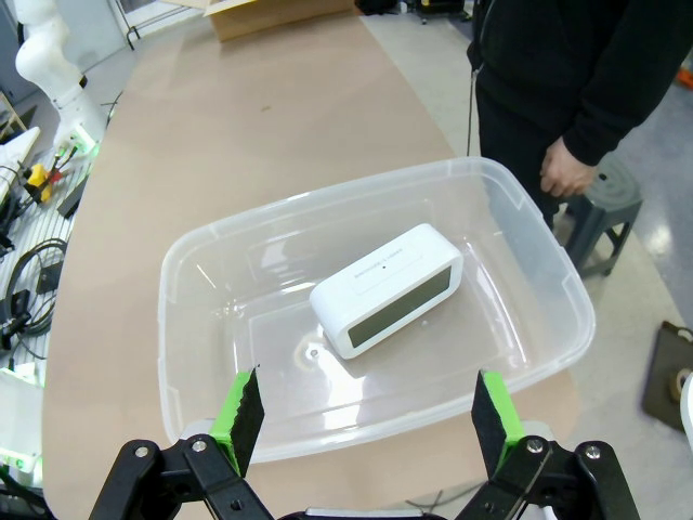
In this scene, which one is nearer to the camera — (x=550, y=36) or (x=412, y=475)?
(x=412, y=475)

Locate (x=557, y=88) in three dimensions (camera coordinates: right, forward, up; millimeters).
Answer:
(309, 478, 267)

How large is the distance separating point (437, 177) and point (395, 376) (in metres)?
0.187

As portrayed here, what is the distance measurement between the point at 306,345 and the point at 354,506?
0.160 metres

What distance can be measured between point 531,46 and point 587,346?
451mm

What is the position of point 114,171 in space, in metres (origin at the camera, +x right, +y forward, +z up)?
(-0.409, 0.594, 0.173)

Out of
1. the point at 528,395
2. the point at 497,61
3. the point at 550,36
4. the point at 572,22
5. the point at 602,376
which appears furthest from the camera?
the point at 602,376

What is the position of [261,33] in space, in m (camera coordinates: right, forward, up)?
(-0.206, 0.815, 0.571)

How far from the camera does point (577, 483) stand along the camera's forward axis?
7.7cm

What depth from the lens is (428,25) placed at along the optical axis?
2489mm

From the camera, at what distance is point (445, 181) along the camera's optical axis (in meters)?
0.356

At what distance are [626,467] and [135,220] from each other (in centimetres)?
148.2

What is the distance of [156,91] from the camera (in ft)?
2.422

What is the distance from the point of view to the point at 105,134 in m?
0.679

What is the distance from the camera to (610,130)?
1.432 feet

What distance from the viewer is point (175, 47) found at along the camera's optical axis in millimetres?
878

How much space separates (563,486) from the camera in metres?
0.080

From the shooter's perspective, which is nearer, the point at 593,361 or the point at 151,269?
the point at 151,269

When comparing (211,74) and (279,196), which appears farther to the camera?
(211,74)

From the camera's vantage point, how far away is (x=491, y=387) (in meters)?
0.115

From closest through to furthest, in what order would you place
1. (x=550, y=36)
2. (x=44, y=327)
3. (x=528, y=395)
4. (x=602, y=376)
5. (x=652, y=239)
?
(x=528, y=395), (x=550, y=36), (x=44, y=327), (x=602, y=376), (x=652, y=239)

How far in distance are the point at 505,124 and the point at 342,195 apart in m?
0.432

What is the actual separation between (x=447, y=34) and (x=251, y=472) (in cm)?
288.7
